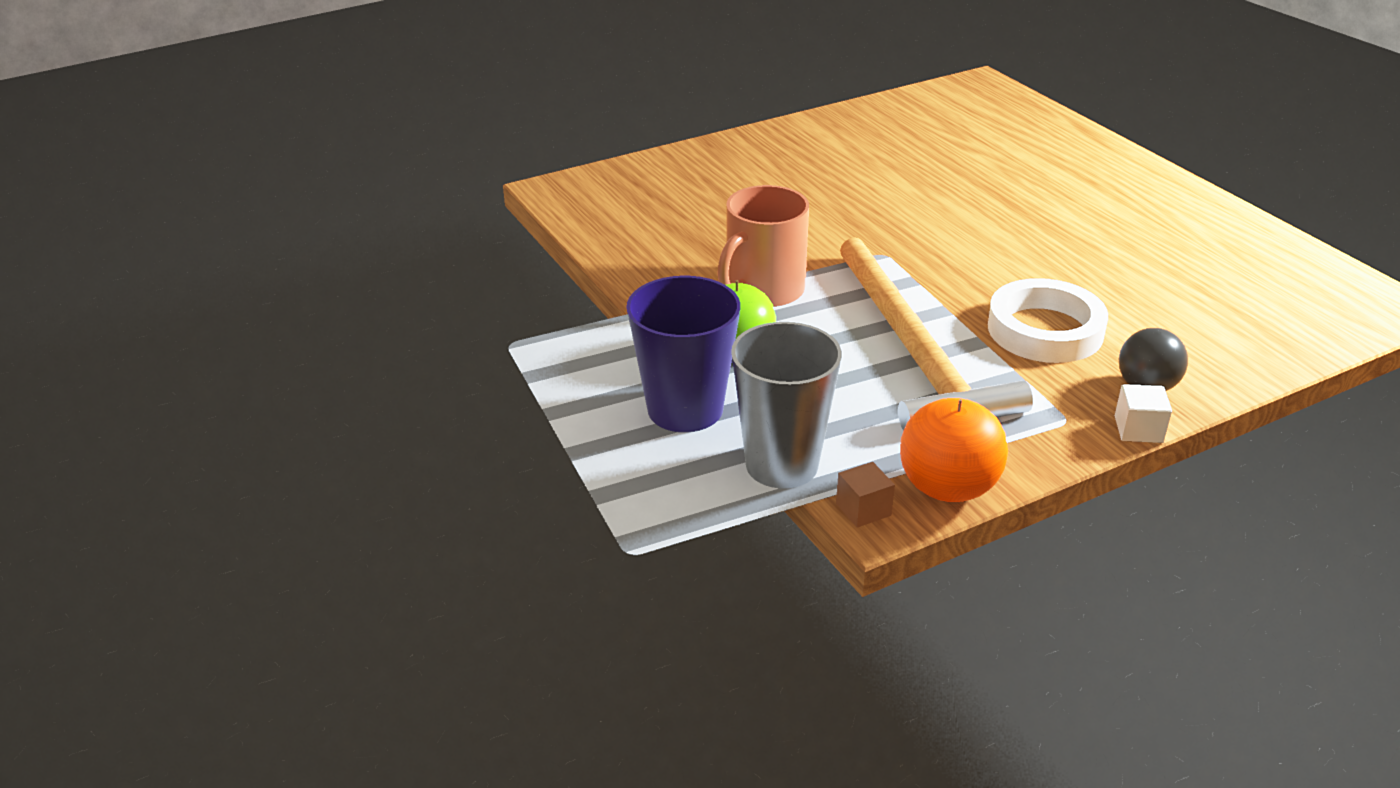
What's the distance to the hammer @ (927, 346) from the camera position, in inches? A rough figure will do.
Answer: ~44 inches
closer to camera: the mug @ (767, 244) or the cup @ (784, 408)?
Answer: the cup
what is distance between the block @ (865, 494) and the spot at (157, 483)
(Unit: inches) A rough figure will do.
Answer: ~60 inches
